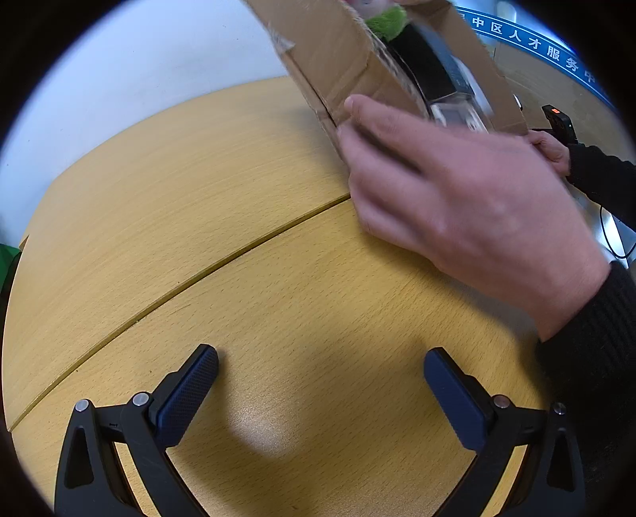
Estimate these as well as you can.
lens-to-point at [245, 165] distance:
22.5 centimetres.
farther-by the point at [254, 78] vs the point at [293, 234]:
49.2 centimetres.
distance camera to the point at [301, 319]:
12.5 centimetres.
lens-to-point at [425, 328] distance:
12.1 centimetres.
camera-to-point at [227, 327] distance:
12.1 centimetres.
